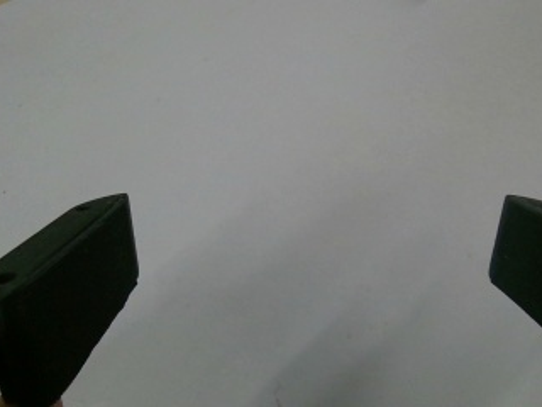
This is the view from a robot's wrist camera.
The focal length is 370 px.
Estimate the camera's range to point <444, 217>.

Roughly 16.8 cm

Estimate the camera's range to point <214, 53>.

Roughly 26.0 cm

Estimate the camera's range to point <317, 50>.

Roughly 24.8 cm

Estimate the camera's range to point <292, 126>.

Roughly 21.2 cm

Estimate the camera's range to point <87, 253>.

Roughly 7.3 cm

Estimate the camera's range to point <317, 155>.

Roughly 19.8 cm

